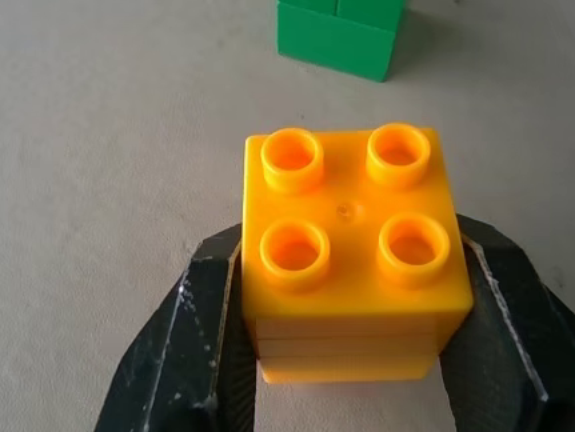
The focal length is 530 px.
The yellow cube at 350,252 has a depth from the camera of 7.8 cm.
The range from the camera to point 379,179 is 8.2 cm.
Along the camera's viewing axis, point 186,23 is 14.7 cm out.
